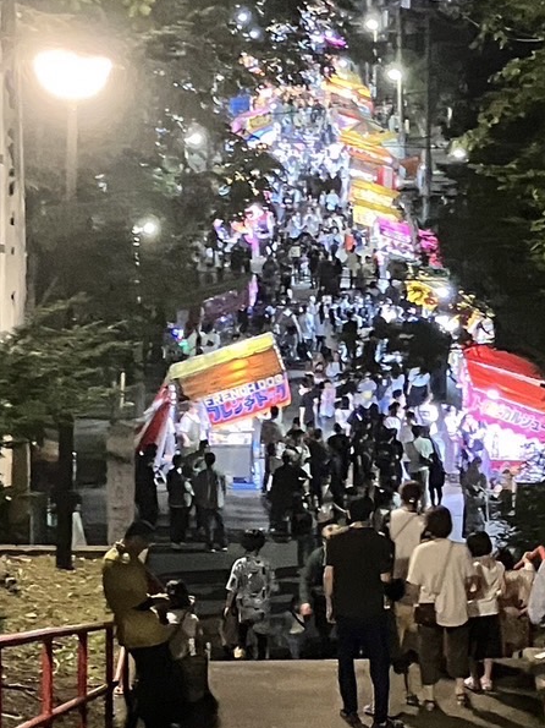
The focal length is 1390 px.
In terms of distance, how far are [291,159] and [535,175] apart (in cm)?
4990

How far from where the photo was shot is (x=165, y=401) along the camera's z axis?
87.9 feet

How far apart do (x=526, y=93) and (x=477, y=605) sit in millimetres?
4778

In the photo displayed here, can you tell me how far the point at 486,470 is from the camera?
34.8m

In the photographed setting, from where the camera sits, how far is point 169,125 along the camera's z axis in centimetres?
2185

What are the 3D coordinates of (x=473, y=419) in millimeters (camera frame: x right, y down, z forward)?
(3849, 1052, 26438)

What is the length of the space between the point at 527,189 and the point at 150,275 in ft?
27.0

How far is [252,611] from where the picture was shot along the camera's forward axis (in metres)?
18.0

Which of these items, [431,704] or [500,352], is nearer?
[431,704]

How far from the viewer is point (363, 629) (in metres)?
10.4

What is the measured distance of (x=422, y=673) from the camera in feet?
38.0

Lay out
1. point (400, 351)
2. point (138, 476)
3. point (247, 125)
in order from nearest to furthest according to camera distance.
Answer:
point (138, 476) → point (400, 351) → point (247, 125)

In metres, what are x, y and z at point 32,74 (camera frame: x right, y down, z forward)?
(-2.14, -2.58, 12.94)

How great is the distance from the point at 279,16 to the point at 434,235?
5239 millimetres

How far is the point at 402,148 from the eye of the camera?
62777mm

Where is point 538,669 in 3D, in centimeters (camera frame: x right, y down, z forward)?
(233, 267, 1189)

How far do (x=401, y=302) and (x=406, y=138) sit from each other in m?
20.8

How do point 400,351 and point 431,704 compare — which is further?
point 400,351

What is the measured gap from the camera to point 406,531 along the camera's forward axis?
485 inches

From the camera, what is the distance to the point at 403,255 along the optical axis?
49816 millimetres

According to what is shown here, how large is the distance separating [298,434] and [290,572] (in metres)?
4.96

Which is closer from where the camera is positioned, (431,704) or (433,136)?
(431,704)

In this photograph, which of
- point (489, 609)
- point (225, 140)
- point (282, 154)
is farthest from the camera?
point (282, 154)
